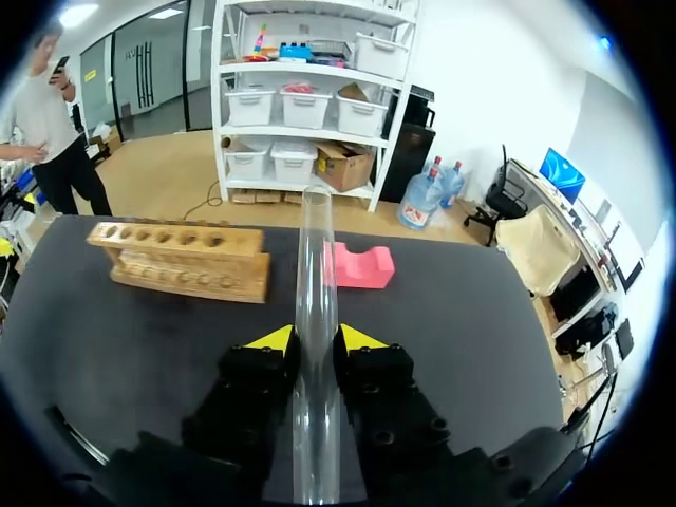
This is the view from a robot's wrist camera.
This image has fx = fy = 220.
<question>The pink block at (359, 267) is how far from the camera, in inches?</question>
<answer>Approximately 11.1 in.</answer>
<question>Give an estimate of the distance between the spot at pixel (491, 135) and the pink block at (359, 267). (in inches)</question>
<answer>The distance is about 90.7 in.</answer>
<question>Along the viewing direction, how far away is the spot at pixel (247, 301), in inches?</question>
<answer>9.6 in from the camera.</answer>
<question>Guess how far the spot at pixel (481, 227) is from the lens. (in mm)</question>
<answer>1847 mm, roughly.</answer>
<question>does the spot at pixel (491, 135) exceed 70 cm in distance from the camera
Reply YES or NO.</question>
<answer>YES.</answer>
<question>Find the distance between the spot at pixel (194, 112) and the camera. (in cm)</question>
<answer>Looks like 247.9 cm.</answer>
